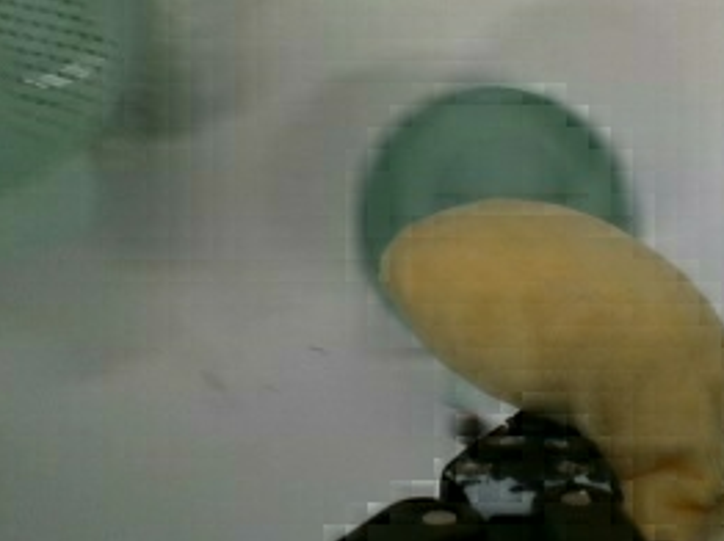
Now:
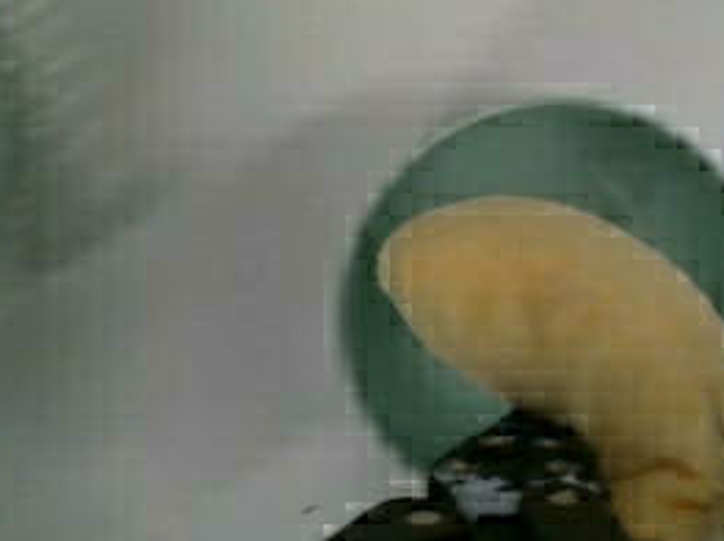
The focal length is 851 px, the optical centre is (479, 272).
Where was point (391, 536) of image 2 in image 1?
on the gripper
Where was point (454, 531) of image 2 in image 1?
on the gripper
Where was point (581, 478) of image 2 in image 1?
on the gripper
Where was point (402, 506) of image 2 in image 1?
on the gripper
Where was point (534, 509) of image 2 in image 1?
on the gripper
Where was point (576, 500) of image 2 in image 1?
on the gripper
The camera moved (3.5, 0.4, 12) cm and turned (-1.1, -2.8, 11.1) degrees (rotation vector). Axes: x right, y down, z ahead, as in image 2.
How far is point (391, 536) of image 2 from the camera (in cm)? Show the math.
In image 1: it moves with the camera, so can't triangulate
Estimated depth ≈ 10.1 cm
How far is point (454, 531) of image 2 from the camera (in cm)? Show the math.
In image 1: it moves with the camera, so can't triangulate
Estimated depth ≈ 10.8 cm
